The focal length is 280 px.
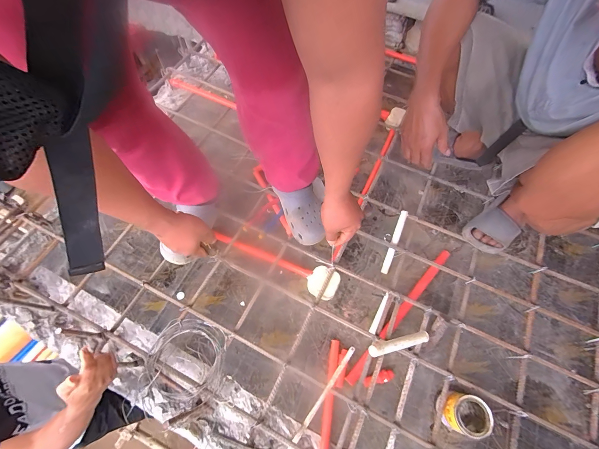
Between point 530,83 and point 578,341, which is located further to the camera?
point 578,341

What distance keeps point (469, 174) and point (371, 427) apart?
2.941 ft

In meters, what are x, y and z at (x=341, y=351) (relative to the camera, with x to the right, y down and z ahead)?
(0.116, 0.353, 0.785)

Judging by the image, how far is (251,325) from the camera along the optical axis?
0.817m

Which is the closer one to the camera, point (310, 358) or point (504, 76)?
point (504, 76)

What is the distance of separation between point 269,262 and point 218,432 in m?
0.446

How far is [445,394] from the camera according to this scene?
70.0 cm

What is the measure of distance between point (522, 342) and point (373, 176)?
25.79 inches

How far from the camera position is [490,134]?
2.544ft

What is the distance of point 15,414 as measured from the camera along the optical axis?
31.29 inches

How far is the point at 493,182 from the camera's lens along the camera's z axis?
66.7cm

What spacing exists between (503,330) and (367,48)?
0.888 metres

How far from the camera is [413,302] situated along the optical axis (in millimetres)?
776

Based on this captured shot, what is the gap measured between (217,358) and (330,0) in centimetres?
75.2

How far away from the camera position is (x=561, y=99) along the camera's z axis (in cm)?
53.4

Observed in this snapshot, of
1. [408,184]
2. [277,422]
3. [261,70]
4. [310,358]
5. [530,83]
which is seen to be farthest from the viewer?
[408,184]

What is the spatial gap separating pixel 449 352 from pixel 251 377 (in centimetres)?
54.6

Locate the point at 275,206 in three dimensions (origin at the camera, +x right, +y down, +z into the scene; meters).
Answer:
(-0.078, -0.060, 0.931)

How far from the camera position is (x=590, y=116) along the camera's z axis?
49.2 cm

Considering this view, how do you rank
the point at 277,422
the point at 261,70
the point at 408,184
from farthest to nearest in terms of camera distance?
the point at 408,184
the point at 277,422
the point at 261,70

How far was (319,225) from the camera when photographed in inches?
32.52

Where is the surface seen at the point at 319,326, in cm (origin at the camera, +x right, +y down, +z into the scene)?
(6.0, 29.8, 82.1)

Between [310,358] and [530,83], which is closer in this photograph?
[530,83]
